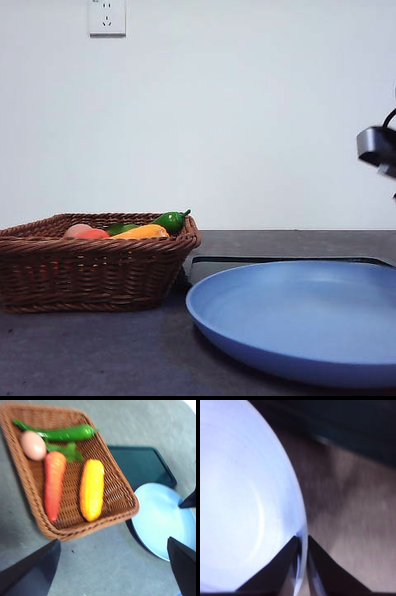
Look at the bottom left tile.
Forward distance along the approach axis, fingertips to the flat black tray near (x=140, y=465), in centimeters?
44.1 centimeters
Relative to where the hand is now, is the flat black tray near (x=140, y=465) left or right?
right
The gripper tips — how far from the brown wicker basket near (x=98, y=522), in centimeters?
19.0 centimeters
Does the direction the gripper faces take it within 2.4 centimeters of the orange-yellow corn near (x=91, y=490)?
no
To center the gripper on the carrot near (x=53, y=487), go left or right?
left
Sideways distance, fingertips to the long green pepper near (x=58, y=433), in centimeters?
left 12.2 centimeters
